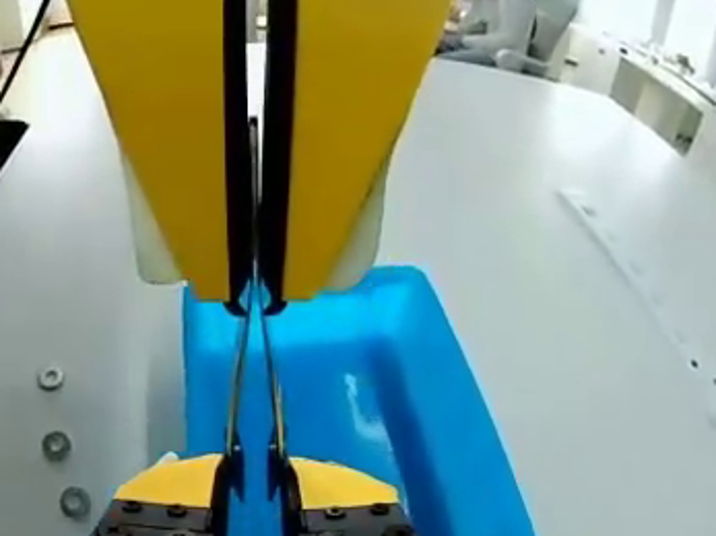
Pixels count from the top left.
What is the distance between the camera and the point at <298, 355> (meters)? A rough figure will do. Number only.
0.23

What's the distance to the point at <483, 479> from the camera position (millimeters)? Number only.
163

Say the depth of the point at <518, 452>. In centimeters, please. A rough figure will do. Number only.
22

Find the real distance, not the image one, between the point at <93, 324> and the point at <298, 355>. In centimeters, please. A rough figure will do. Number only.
12

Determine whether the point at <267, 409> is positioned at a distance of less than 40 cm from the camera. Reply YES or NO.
YES

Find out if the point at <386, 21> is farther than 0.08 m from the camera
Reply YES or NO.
NO

